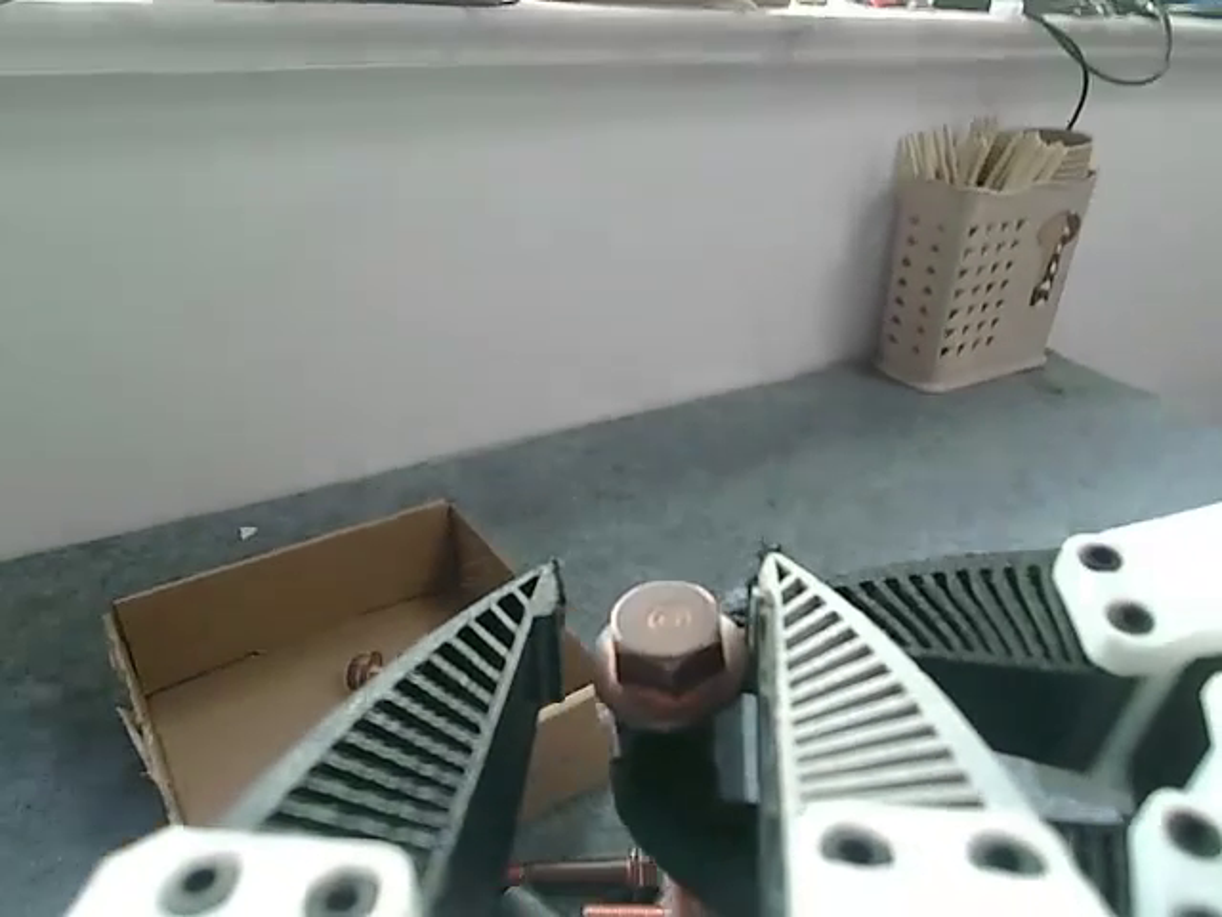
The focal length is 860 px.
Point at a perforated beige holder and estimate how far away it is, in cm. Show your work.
Location: (986, 260)
Endpoints: (969, 385), (996, 192)
Span in pixels = sqrt((996 - 969)**2 + (385 - 192)**2) = 195 px
True span ~ 15.3 cm
Depth = focal length * true span / span in pixels = 860 * 15.3 / 195 = 67.5 cm
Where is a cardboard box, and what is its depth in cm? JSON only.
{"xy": [287, 633], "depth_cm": 40.3}
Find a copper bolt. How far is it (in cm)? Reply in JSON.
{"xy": [669, 648], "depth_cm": 11.2}
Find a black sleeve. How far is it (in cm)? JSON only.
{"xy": [680, 776], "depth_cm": 11.6}
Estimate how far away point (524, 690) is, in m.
0.111
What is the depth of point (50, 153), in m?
0.390
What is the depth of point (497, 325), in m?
0.541
